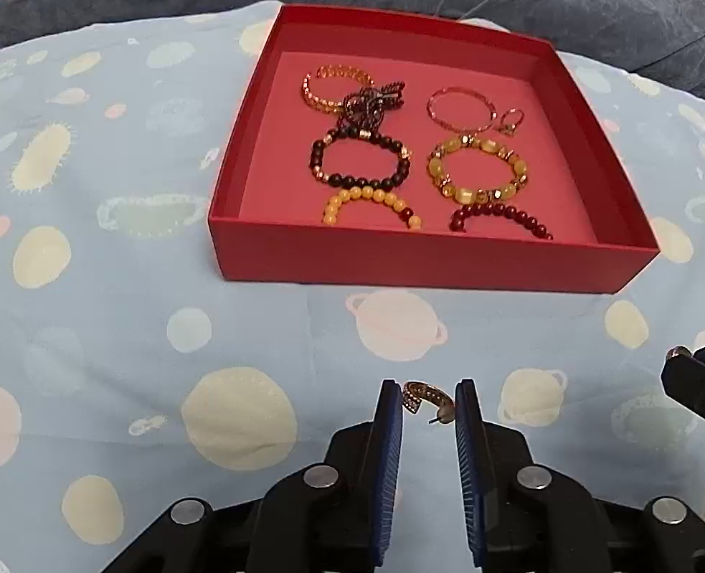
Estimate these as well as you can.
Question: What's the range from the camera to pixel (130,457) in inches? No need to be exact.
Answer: 7 inches

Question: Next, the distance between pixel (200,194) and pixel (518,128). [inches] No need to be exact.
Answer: 10 inches

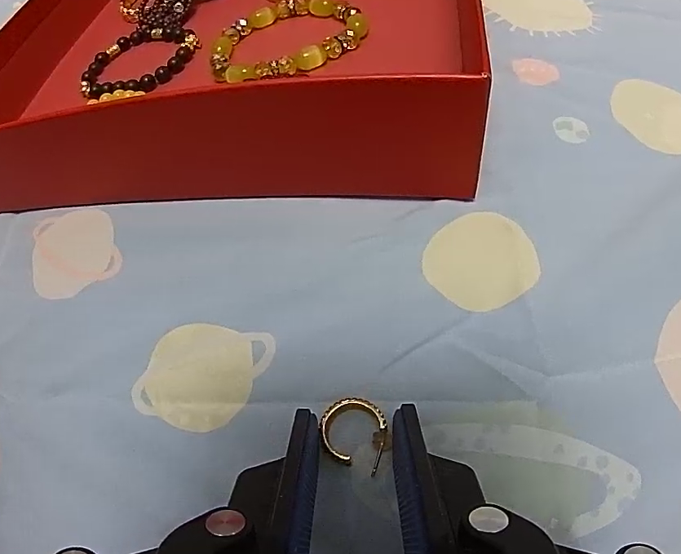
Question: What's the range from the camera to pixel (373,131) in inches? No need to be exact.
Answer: 5 inches

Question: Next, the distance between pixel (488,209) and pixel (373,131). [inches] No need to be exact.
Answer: 2 inches

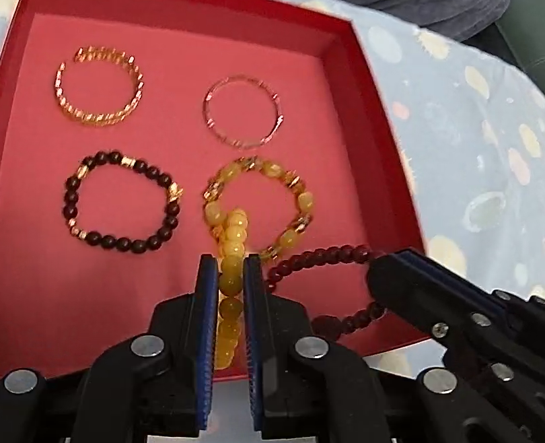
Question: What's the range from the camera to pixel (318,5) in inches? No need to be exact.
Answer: 14 inches

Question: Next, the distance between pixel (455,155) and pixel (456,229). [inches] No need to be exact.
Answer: 3 inches

